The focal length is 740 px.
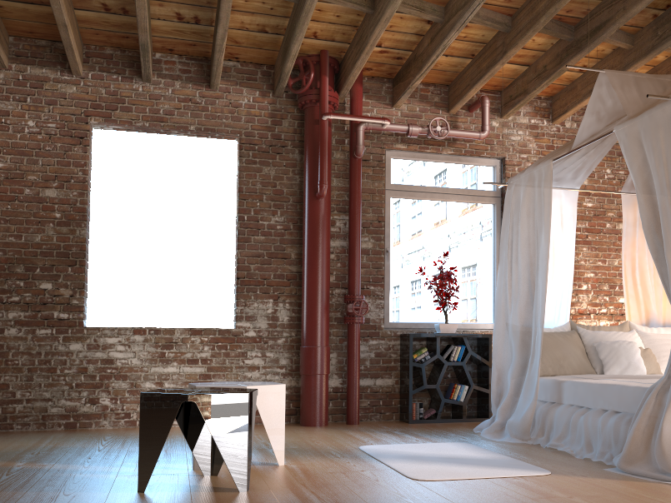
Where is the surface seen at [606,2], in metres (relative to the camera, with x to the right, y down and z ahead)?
(2.12, -1.96, 5.79)

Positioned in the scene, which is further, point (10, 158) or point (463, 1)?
point (10, 158)

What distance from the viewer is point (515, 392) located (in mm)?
5604

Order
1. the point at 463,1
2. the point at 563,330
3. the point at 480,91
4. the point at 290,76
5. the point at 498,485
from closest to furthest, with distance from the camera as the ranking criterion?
the point at 498,485, the point at 463,1, the point at 563,330, the point at 290,76, the point at 480,91

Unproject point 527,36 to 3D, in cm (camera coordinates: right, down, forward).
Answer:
(152, -171, 588)

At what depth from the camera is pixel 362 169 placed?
725 cm

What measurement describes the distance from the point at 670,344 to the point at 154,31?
16.9 ft

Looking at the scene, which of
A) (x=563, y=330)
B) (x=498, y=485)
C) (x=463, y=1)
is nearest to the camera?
(x=498, y=485)

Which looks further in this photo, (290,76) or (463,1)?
(290,76)

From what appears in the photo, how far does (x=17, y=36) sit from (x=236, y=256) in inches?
103

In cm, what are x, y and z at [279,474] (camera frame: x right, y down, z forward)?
(-31, 125, 407)

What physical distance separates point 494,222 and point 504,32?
2.05 metres

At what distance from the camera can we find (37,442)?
218 inches

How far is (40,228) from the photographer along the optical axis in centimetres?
657

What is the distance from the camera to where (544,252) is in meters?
5.36

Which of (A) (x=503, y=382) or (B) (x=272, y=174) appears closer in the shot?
(A) (x=503, y=382)

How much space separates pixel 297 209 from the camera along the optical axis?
23.2 feet

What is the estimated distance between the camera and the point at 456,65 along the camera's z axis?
23.2ft

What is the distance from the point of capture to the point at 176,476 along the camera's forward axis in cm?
403

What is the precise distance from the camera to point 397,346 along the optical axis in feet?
23.3

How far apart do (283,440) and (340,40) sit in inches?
148

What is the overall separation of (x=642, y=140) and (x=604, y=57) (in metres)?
2.80

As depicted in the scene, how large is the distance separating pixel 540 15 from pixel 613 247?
311 cm
